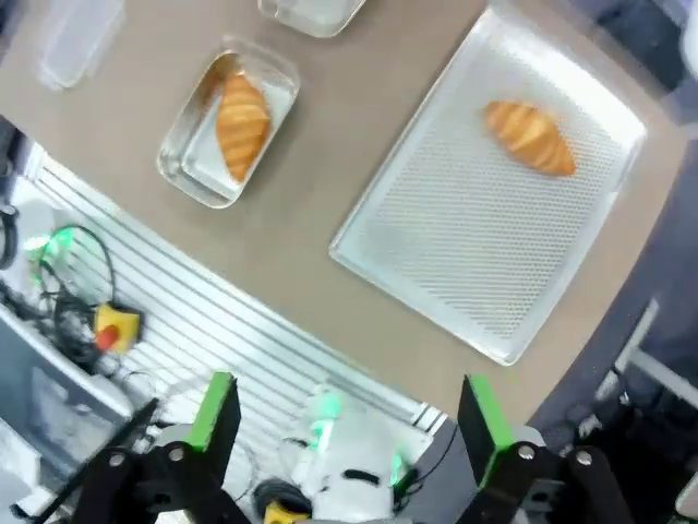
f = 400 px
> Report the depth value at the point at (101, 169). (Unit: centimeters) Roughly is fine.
I'd say 51 centimeters.
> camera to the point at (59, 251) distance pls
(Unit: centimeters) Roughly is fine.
About 67 centimeters from the camera.
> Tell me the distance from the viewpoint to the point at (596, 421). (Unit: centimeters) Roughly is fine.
I'd estimate 145 centimeters.
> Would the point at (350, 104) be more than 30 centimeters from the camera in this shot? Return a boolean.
True
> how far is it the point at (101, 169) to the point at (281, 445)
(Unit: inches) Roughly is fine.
Somewhere around 23 inches.
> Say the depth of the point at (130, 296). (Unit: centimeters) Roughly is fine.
The point at (130, 296) sits about 69 centimeters away.
